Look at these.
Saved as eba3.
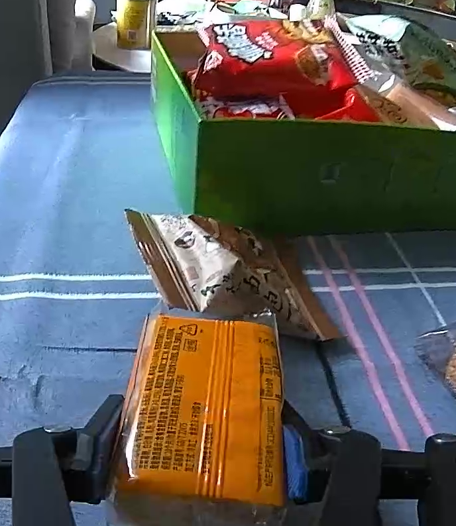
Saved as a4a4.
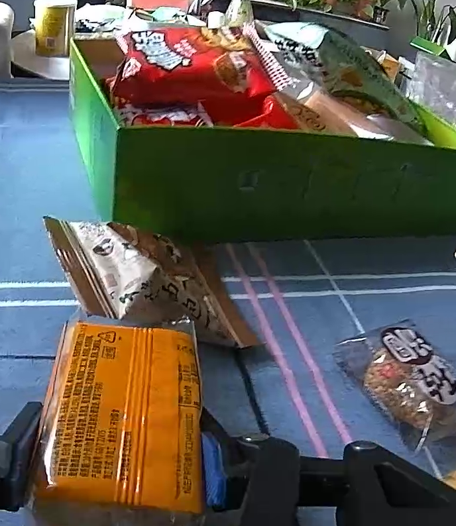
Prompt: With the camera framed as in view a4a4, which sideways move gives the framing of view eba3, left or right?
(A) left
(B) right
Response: A

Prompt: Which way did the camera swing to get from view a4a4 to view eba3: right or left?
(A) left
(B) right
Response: A

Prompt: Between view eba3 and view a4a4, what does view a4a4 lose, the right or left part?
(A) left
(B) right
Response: A

